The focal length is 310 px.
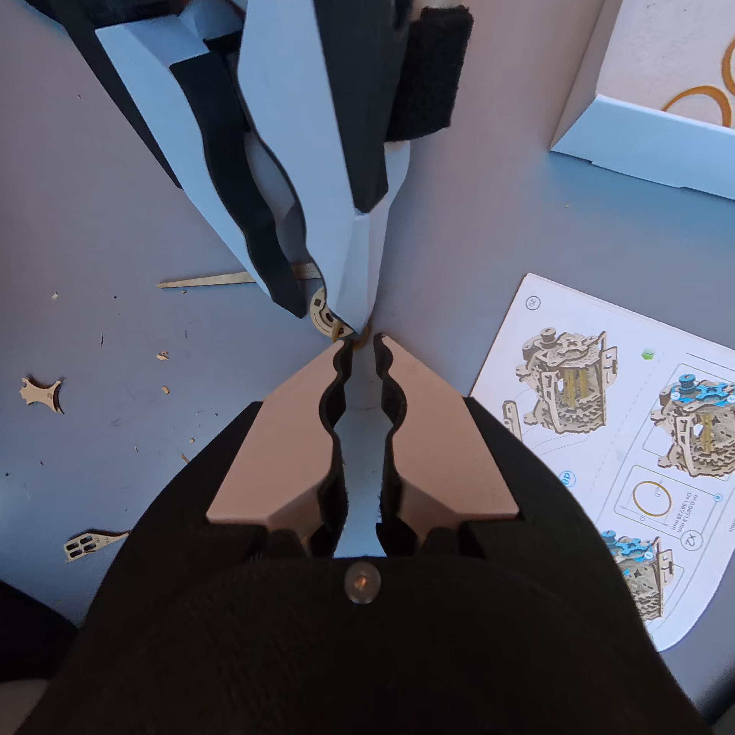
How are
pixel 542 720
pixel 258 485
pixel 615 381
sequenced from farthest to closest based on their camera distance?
pixel 615 381, pixel 258 485, pixel 542 720

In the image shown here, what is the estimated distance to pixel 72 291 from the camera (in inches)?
6.63

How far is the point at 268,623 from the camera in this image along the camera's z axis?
0.150 ft

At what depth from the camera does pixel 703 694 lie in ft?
0.535

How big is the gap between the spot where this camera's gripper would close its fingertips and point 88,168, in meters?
0.166

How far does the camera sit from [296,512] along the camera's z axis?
0.217ft

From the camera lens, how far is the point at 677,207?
0.433 ft

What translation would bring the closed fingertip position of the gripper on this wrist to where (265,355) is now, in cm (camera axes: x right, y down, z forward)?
(-5.2, 0.7, 1.0)

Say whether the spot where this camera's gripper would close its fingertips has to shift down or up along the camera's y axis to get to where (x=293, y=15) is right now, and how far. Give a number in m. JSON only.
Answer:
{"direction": "up", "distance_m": 0.050}

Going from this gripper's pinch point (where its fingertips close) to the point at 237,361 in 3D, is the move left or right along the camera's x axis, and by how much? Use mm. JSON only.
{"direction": "left", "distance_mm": 68}

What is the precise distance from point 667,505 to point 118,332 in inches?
11.63

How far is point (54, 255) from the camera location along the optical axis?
0.166 meters

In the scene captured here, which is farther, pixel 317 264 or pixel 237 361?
pixel 237 361

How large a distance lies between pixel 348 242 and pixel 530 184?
10.2cm

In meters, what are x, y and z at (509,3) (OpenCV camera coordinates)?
(0.058, -0.150, 0.127)

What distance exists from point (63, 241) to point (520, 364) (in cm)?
24.5

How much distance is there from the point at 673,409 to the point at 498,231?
117 mm

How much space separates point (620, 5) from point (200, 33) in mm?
130

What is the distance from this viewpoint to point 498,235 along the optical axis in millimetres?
141

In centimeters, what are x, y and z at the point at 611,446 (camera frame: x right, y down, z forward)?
(11.8, 3.8, 14.9)

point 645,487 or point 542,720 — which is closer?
point 542,720

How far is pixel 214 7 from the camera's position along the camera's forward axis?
0.274ft

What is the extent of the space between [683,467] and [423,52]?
0.649 ft

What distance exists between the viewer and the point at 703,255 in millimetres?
134

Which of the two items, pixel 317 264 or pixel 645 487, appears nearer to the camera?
pixel 317 264

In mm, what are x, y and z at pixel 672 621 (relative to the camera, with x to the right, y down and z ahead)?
(151, 126, 153)

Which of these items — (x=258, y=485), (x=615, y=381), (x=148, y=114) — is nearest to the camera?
(x=258, y=485)
